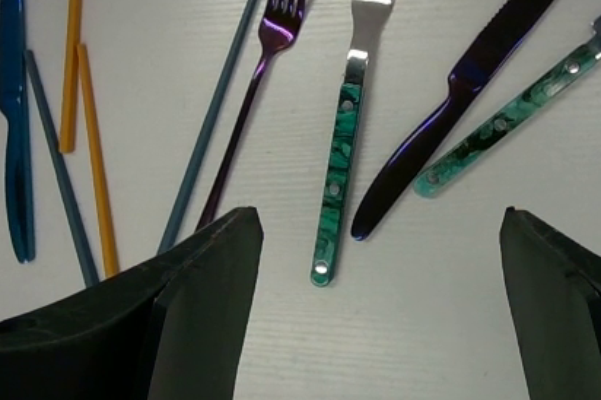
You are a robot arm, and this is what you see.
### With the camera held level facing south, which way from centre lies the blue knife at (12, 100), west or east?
East

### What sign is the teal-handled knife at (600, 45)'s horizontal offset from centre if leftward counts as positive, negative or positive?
Negative

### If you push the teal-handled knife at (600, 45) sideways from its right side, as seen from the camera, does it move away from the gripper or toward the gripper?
Toward the gripper

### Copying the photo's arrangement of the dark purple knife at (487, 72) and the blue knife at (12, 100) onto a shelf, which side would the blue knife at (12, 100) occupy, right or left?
Left

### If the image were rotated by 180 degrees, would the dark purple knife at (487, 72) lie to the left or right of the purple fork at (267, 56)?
Left

